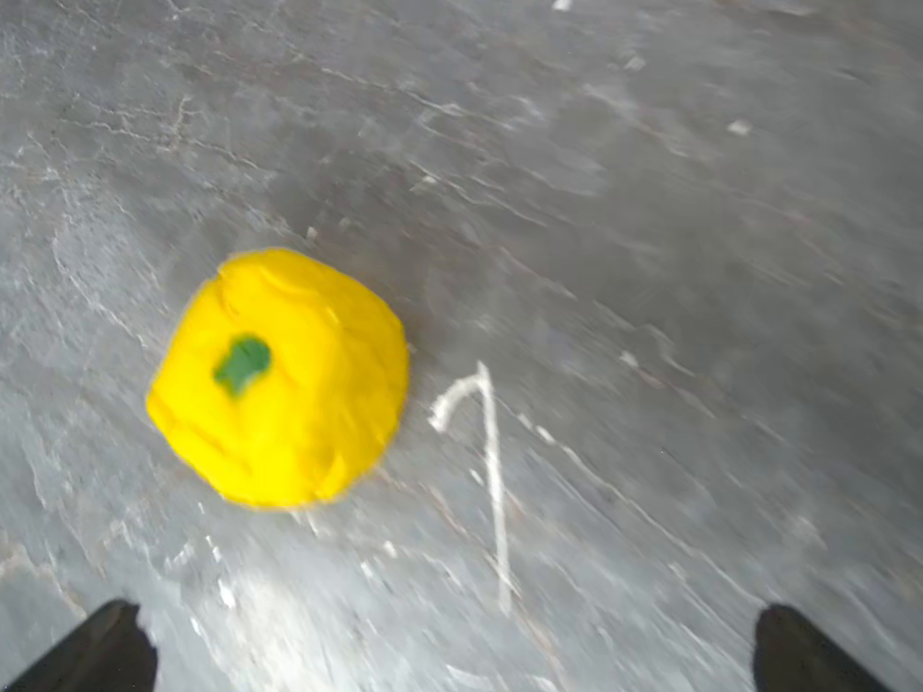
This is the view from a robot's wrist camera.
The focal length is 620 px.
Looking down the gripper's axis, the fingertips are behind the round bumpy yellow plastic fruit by 2.4 inches.
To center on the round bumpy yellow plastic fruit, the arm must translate left.
